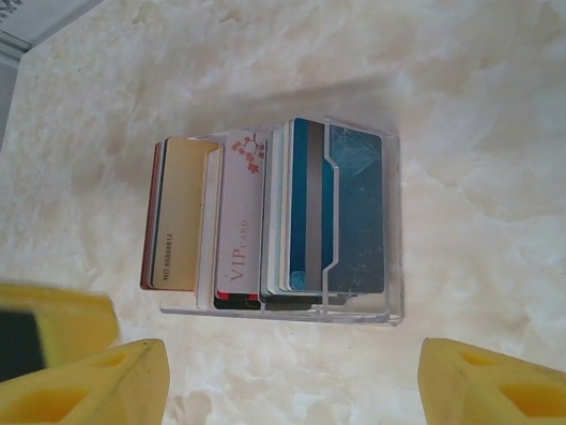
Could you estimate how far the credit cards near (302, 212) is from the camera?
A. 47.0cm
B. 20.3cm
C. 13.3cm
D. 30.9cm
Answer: B
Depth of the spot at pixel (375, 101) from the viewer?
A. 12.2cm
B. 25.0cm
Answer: B
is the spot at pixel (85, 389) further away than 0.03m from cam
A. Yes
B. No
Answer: A
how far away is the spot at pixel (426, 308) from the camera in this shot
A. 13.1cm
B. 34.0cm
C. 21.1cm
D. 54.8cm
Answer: C
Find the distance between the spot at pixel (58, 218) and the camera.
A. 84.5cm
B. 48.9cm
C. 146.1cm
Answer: B
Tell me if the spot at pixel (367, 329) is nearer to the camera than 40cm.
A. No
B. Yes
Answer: B
